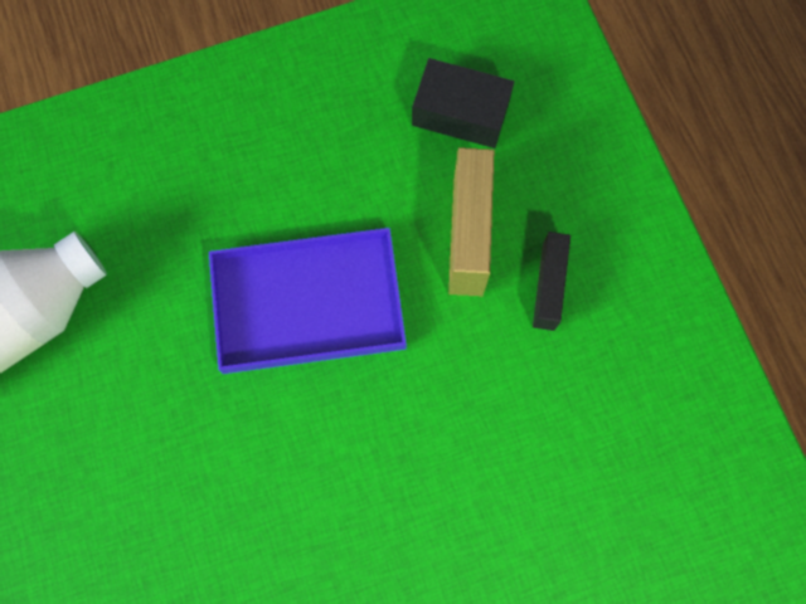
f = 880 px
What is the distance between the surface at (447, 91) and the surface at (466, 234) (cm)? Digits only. 10.3
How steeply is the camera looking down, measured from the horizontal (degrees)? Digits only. 75
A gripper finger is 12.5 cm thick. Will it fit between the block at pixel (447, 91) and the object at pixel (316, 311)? No
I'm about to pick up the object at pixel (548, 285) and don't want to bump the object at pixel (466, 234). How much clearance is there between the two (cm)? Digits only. 3.2
